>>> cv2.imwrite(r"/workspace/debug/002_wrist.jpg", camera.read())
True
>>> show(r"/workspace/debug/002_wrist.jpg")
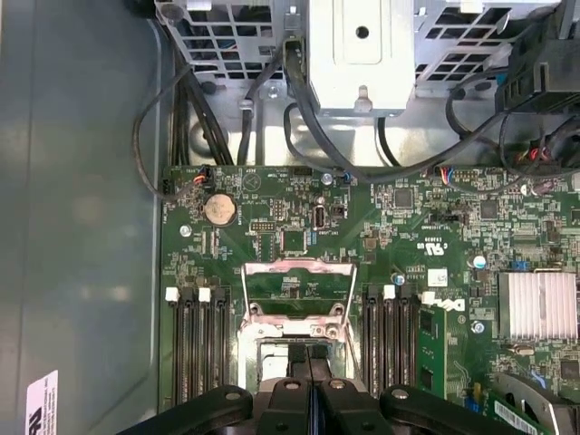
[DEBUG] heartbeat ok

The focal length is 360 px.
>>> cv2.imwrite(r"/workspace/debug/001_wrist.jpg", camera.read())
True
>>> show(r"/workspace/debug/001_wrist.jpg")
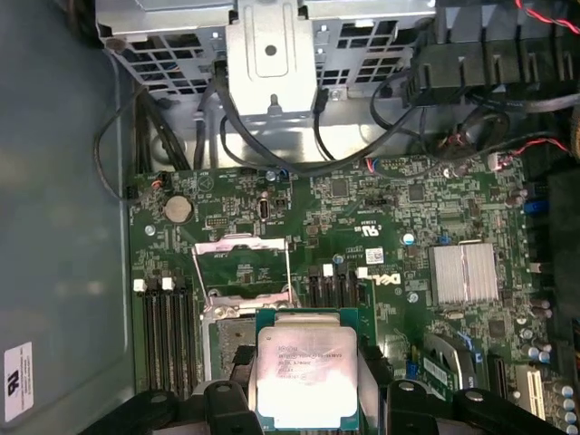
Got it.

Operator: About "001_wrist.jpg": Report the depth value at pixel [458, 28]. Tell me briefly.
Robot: The distance between the lens and pixel [458, 28] is 20.2 centimetres.
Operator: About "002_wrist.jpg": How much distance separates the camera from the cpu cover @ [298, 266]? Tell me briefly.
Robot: The cpu cover @ [298, 266] lies at roughly 23.1 centimetres from the camera.
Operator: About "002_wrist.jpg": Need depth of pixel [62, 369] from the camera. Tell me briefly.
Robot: The camera sees pixel [62, 369] at a depth of 13.8 centimetres.
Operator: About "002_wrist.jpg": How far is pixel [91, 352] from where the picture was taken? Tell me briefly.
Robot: The camera is separated from pixel [91, 352] by 15.9 centimetres.
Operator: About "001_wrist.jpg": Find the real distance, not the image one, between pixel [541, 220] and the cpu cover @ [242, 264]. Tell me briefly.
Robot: The direct distance between pixel [541, 220] and the cpu cover @ [242, 264] works out to 22.2 centimetres.
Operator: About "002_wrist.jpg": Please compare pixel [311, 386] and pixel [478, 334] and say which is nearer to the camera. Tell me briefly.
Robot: Of pixel [311, 386] and pixel [478, 334], the lower depth value goes to pixel [311, 386].
